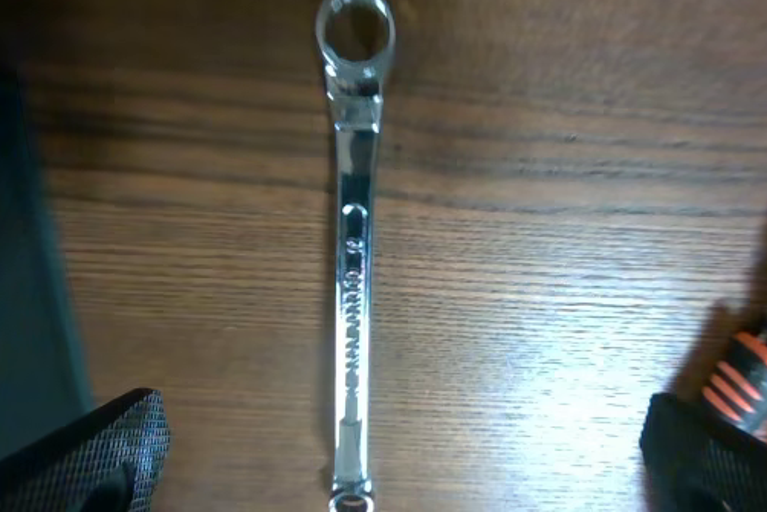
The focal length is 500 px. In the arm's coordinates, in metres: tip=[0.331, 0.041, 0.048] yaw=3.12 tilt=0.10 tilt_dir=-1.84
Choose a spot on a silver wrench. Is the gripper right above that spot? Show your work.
Silver wrench: at (355, 77)
Spot straight below the gripper: (399, 289)
Gap right in the image ~ -0.010 m
Gap up in the image ~ 0.062 m
Image right, in the arm's axes = (cos(yaw), sin(yaw)) = (cos(3.12), sin(3.12)) = (-1.000, 0.022)
Image up, in the arm's axes = (-sin(yaw), cos(yaw)) = (-0.022, -1.000)
Move = gap right * image right + gap up * image up = -0.010 * (-1.000, 0.022) + 0.062 * (-0.022, -1.000) = (0.009, -0.062) m
New position = tip + move = (0.331, 0.041) + (0.009, -0.062) = (0.340, -0.021) m
Distance to move = sqrt(0.009**2 + (-0.062)**2) = 0.063 m
Lined up (within 0.02 m)? 0.063 >= 0.02, so no
